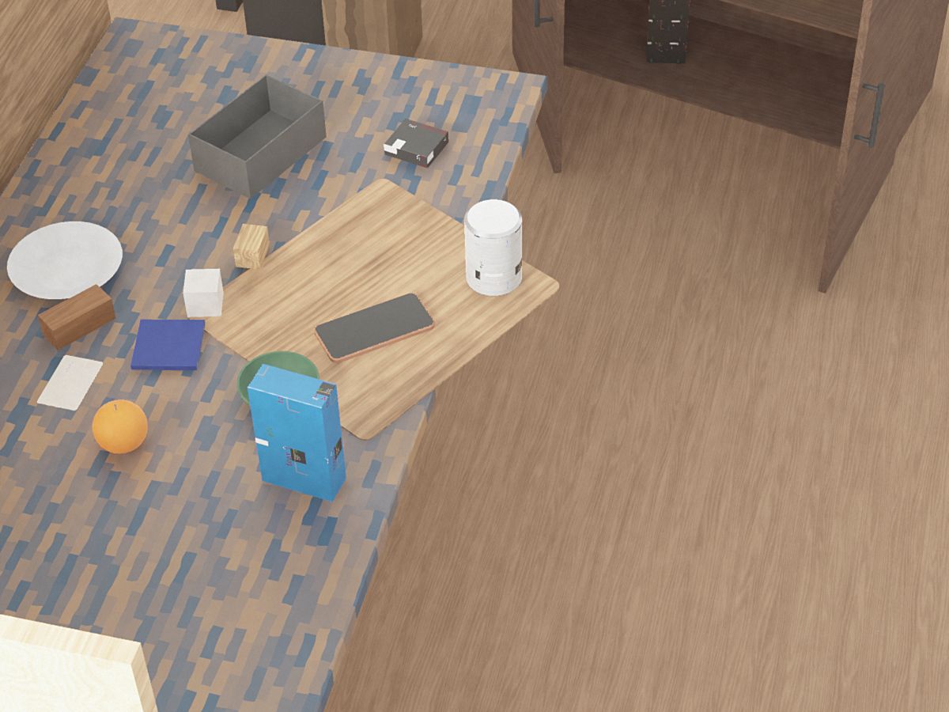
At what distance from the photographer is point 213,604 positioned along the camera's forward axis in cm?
211.0

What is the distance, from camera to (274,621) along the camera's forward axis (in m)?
2.09

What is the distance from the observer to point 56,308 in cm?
239.7

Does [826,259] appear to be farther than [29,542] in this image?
Yes

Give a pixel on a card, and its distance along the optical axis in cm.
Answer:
[69,382], 235.5 cm

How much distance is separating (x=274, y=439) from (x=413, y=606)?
79.2 centimetres

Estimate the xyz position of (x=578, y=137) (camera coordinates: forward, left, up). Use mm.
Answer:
(3680, -206, 432)

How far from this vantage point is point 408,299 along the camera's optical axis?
7.985 feet

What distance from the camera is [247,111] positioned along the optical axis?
268.3cm

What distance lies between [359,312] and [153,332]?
267 millimetres

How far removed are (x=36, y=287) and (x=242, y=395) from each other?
367mm

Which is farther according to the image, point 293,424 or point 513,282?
point 513,282

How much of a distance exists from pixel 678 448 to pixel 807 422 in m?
0.23

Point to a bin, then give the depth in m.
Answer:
(258, 136), 2.686 m

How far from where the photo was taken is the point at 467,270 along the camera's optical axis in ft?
8.01

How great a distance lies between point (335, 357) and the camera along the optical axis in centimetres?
236.3

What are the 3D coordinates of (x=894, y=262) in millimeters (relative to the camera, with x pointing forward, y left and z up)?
(3412, -770, 172)

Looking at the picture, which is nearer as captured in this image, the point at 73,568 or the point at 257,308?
the point at 73,568

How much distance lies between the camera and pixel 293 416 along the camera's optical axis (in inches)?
83.57
